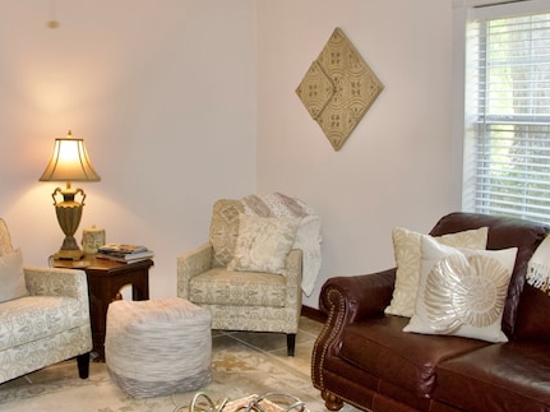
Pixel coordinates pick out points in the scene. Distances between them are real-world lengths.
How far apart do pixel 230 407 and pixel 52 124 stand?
2.90 m

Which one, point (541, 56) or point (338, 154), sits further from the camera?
point (338, 154)

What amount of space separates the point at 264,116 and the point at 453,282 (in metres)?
2.66

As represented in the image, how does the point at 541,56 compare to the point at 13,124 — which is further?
the point at 13,124

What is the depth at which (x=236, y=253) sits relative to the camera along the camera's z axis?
4.52 meters

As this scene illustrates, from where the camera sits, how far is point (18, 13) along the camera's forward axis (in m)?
4.50

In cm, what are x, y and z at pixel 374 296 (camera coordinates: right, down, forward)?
(49, 45, 352)

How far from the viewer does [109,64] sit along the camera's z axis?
489 cm

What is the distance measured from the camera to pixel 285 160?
17.6ft

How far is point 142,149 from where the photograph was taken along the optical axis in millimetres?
5103

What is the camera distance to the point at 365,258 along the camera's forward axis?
187 inches

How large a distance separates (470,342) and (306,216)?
1815mm

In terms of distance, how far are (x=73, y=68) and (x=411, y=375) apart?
3.09 metres

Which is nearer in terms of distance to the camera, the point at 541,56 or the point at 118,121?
the point at 541,56

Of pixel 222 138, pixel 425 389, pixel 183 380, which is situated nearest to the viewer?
pixel 425 389

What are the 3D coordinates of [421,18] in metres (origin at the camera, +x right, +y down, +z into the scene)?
(0.88, -1.13, 4.24)

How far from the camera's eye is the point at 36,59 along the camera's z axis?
4.60 meters

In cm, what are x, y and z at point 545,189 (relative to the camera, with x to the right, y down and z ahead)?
(144, -9, 383)

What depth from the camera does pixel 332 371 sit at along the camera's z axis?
11.3 ft

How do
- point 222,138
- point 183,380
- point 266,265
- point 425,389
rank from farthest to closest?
point 222,138, point 266,265, point 183,380, point 425,389

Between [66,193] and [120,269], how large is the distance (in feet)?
2.24

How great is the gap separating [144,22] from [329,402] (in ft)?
9.81

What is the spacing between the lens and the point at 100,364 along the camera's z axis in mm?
4136
